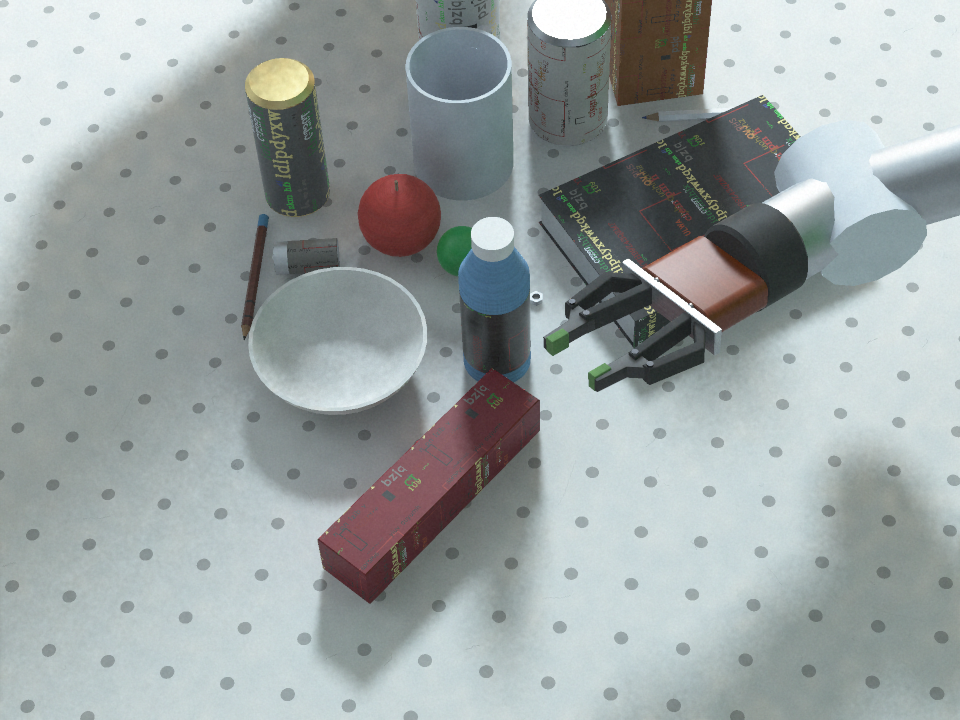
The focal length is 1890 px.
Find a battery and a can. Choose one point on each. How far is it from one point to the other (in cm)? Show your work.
Battery: pixel (305, 255), depth ≈ 147.1 cm
Can: pixel (288, 136), depth ≈ 144.3 cm
Difference in the image plane ≈ 9.0 cm
Depth difference = 147.1 - 144.3 = 2.8 cm
Distance = √(difference in the image plane² + depth difference²) = √(9.0² + 2.8²) = 9.4 cm
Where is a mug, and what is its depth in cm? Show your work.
Location: (461, 131)
Edges: (455, 27), (469, 199)
Span in the image = √((469 - 455)² + (199 - 27)²) = 173 px
Actual span ≈ 13.8 cm
Distance from the camera = focal length · actual span / span in the image = 1890 · 13.8 / 173 = 150.8 cm
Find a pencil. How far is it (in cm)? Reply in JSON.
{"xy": [254, 274], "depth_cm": 148.2}
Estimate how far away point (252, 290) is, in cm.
147.3
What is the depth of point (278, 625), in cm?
130.9
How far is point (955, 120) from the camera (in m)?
1.565
